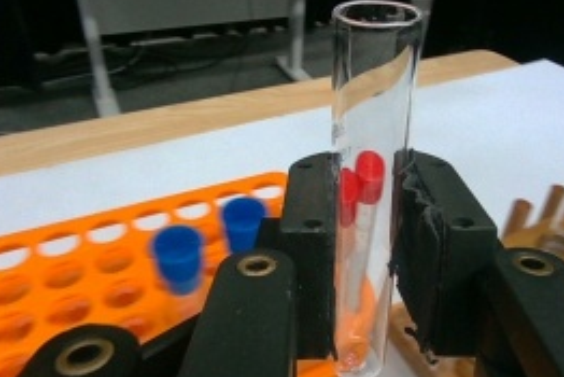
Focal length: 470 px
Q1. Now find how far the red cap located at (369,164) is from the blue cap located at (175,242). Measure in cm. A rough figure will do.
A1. 9 cm

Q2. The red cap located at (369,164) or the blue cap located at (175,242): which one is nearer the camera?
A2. The red cap

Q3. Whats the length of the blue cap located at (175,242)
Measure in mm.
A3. 22 mm

